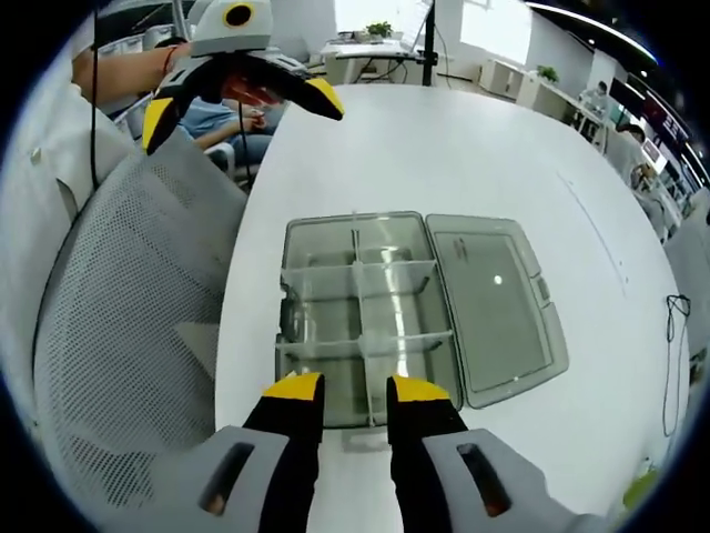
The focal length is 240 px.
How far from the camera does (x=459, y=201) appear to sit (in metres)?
0.264

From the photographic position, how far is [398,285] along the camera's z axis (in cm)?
19.5

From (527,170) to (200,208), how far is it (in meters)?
0.512

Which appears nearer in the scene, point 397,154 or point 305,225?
point 305,225

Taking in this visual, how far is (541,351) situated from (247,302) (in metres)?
0.274

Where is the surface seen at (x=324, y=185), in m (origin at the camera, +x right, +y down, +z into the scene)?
(-0.040, -0.110, 0.286)

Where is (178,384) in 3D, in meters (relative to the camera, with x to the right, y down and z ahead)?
(-0.163, 0.104, 0.151)

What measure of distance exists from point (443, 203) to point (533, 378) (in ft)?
0.703

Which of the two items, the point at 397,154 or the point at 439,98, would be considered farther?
the point at 439,98

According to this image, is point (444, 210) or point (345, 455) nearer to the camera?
point (345, 455)

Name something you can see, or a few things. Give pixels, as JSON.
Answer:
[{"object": "mesh chair", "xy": [123, 334]}]

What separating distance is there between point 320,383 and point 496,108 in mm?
803

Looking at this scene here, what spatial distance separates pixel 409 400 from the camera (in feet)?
0.269

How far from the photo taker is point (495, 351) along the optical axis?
0.151 m

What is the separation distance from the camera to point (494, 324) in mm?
162

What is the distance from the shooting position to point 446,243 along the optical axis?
196 mm

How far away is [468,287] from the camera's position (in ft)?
0.583

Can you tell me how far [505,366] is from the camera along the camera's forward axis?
0.143 m
